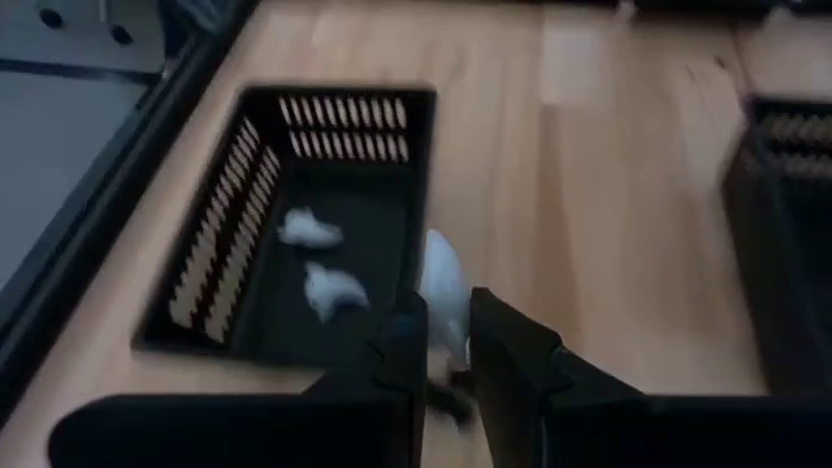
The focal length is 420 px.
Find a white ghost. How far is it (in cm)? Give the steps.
Position in the image: (307, 233)
Edge pixels: (283, 223), (341, 233)
Span in pixels = sqrt((341 - 283)^2 + (233 - 223)^2) = 59 px
Real span ≈ 3.4 cm
Depth = focal length * real span / span in pixels = 420 * 3.4 / 59 = 24.2 cm
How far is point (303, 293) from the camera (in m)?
0.226
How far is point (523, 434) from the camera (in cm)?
6.9
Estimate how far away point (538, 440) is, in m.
0.063
